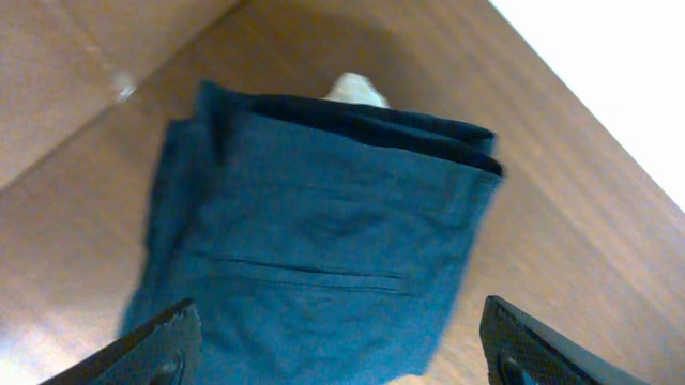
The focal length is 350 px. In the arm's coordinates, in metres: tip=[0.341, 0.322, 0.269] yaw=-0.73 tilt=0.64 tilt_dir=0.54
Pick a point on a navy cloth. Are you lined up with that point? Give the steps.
Navy cloth: pixel (282, 266)
Going straight down, the gripper lands at: (292, 270)
Error right in the picture: about -0.008 m
Error up in the picture: about 0.002 m
Picture right, in the arm's axes = (cos(yaw), sin(yaw)) = (cos(-0.73), sin(-0.73)) = (0.745, -0.667)
Picture up, in the arm's axes = (-sin(yaw), cos(yaw)) = (0.667, 0.745)
Move = error right * picture right + error up * picture up = -0.008 * (0.745, -0.667) + 0.002 * (0.667, 0.745) = (-0.005, 0.007) m
Target = tip + move = (0.341, 0.322) + (-0.005, 0.007) = (0.336, 0.329) m
Length of the move = sqrt((-0.005)^2 + 0.007^2) = 0.009 m
Lined up (within 0.02 m)? 0.009 < 0.02, so yes
